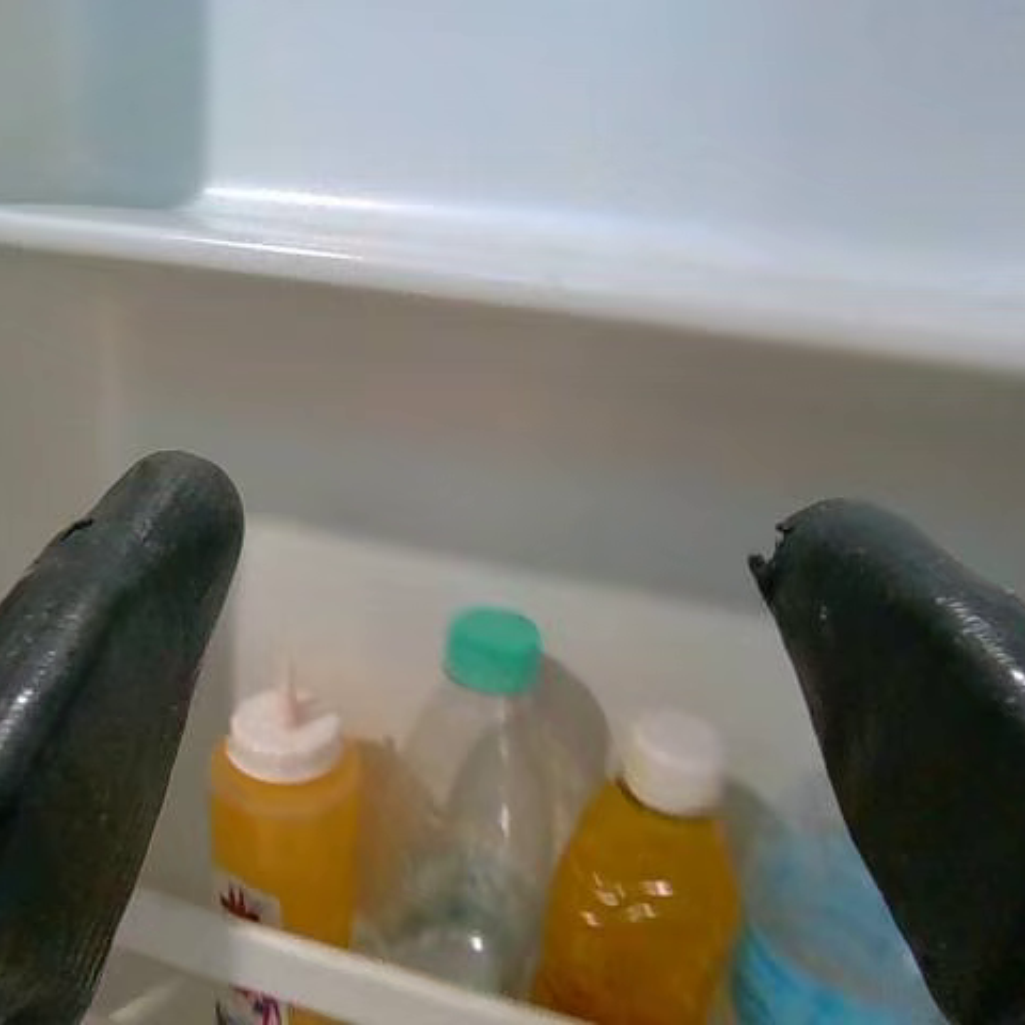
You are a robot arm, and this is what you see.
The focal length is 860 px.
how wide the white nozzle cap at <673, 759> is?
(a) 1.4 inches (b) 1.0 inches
b
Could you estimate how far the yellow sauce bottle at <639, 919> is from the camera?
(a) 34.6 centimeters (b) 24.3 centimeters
b
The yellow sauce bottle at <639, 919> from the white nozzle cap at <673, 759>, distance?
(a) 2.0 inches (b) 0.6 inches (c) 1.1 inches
a
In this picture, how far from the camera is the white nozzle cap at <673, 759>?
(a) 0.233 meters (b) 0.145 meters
a
